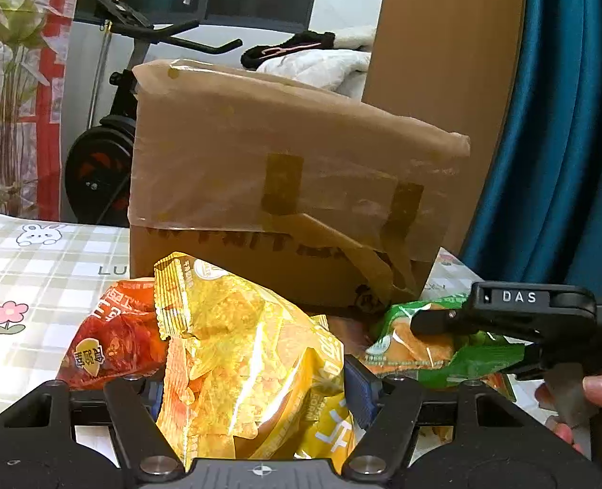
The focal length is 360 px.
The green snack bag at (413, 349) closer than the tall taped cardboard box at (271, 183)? Yes
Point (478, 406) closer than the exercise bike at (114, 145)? Yes
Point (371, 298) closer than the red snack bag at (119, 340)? No
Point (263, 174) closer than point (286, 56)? Yes
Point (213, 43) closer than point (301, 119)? No
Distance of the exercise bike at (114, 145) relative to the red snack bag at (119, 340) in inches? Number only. 47.1
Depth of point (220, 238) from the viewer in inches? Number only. 11.8
